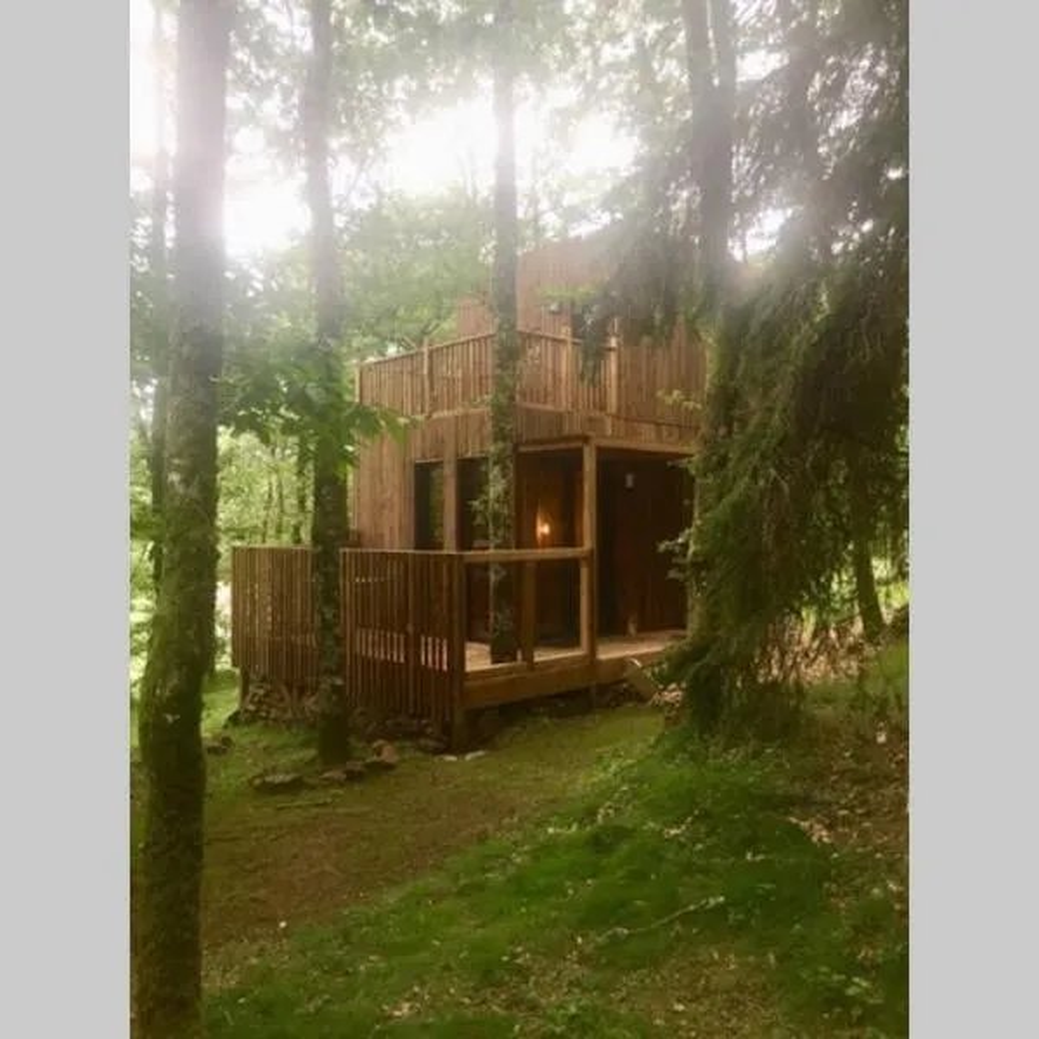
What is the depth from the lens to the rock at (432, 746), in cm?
707.0
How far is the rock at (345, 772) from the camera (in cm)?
642.0
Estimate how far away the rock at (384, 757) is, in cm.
668.0
